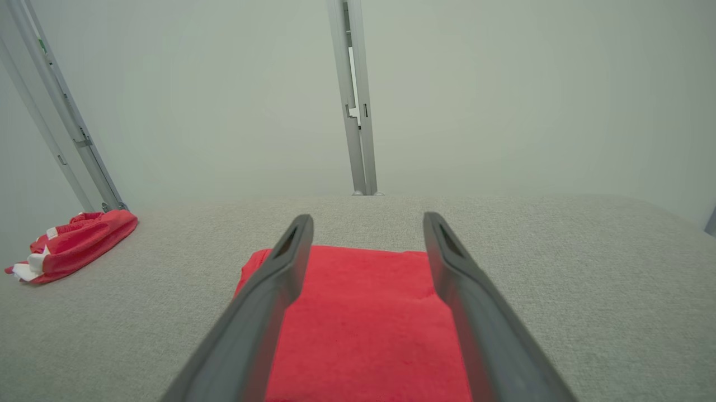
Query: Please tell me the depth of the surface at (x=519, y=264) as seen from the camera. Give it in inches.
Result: The depth is 12.1 in.
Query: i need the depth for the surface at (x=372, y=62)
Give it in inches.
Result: Close to 27.8 in.
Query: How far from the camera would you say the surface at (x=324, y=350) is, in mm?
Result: Somewhere near 209 mm.
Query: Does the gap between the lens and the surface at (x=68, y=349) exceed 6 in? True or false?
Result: true
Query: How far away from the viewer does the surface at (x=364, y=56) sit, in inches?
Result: I'd estimate 27.7 in.
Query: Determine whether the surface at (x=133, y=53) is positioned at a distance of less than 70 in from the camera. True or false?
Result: true
